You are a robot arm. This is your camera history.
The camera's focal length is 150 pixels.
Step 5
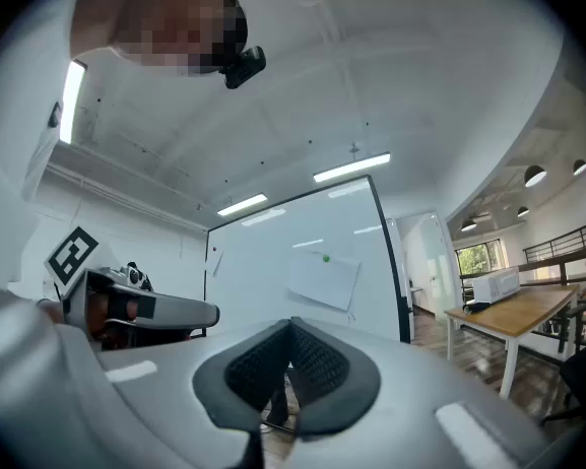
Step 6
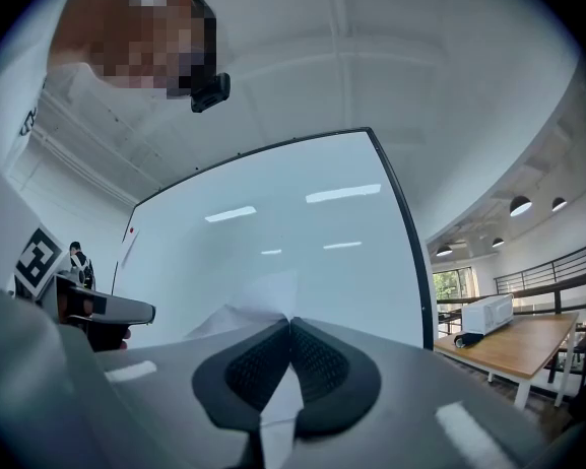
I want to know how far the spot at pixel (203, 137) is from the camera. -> The spot at pixel (203, 137) appears at a camera distance of 2.18 m.
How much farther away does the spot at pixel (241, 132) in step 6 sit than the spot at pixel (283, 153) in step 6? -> From the camera, the spot at pixel (241, 132) in step 6 is more distant than the spot at pixel (283, 153) in step 6 by 1.81 m.
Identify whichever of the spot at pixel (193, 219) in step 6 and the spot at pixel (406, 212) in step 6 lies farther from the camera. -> Given the spot at pixel (193, 219) in step 6 and the spot at pixel (406, 212) in step 6, the farther one from the lens is the spot at pixel (193, 219) in step 6.
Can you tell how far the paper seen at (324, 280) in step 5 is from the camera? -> Measured from the camera, the paper seen at (324, 280) in step 5 is 0.64 m away.
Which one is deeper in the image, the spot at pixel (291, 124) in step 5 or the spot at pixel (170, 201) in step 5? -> Out of the spot at pixel (170, 201) in step 5 and the spot at pixel (291, 124) in step 5, the one further from the camera is the spot at pixel (170, 201) in step 5.
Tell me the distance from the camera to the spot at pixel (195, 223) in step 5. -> The range from the camera to the spot at pixel (195, 223) in step 5 is 3.72 m.
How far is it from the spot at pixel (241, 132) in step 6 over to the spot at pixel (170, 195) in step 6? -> A straight line from the spot at pixel (241, 132) in step 6 to the spot at pixel (170, 195) in step 6 would be 2.32 m long.
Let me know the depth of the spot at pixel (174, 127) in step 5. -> The spot at pixel (174, 127) in step 5 sits 1.93 m from the camera.
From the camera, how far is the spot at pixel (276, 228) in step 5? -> The camera sees the spot at pixel (276, 228) in step 5 at a depth of 0.82 m.
